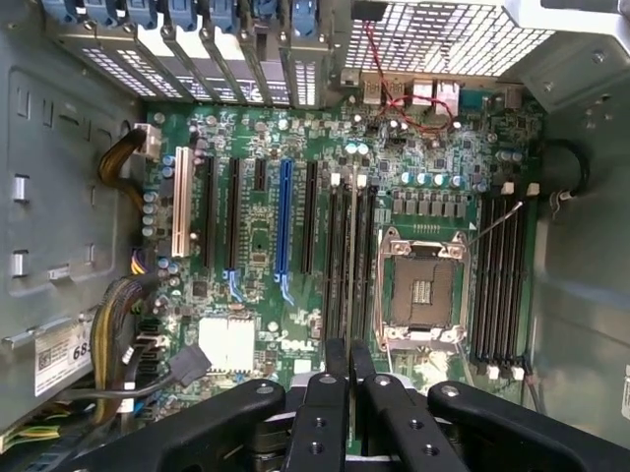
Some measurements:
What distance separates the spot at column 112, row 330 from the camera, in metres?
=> 0.234 m
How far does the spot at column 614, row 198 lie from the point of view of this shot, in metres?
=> 0.241 m
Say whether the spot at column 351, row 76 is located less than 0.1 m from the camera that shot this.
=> no
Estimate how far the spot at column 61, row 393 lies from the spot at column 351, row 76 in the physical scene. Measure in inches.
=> 11.1 in
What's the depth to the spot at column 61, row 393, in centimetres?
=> 23.2 cm
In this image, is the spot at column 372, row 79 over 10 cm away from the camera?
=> yes
